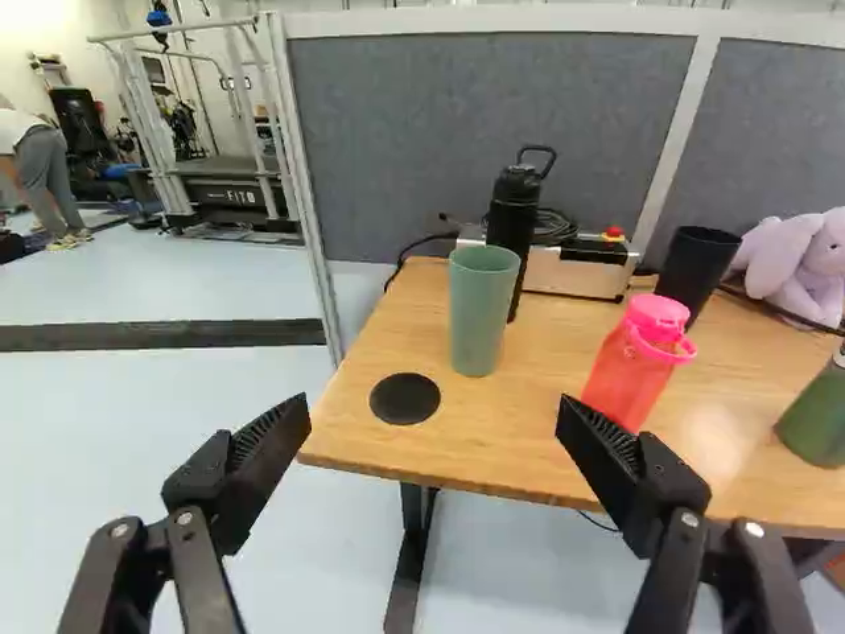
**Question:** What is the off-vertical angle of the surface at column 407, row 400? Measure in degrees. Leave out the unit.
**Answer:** 90

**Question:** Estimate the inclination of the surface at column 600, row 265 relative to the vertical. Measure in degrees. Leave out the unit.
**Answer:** 4

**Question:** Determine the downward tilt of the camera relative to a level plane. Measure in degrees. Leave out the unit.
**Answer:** 32

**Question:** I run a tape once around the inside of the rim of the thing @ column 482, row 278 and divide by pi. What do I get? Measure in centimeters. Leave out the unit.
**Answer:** 8.5

